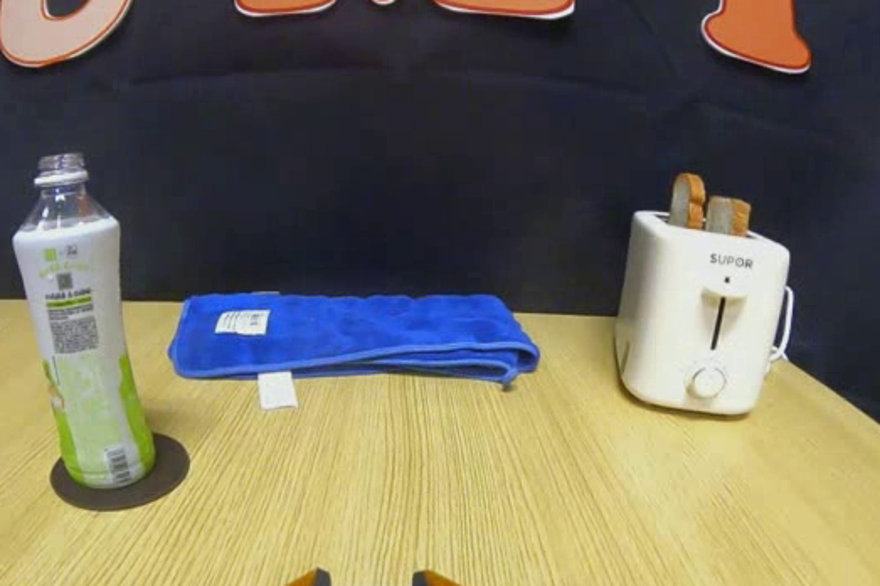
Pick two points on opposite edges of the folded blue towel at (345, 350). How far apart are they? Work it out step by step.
Physical size ≈ 34.6 cm
Endpoints: (169, 350), (537, 350)
Size in pixels = 537 - 169 = 368 px
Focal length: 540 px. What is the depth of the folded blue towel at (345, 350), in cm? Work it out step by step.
Depth = focal length * physical size / size in pixels = 540 * 34.6 / 368 = 50.8 cm
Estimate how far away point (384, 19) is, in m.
0.479
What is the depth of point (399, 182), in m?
0.573
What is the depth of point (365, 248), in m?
0.613
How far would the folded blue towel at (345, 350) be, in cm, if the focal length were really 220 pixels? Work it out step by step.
Depth = focal length * physical size / size in pixels = 220 * 34.6 / 368 = 20.7 cm
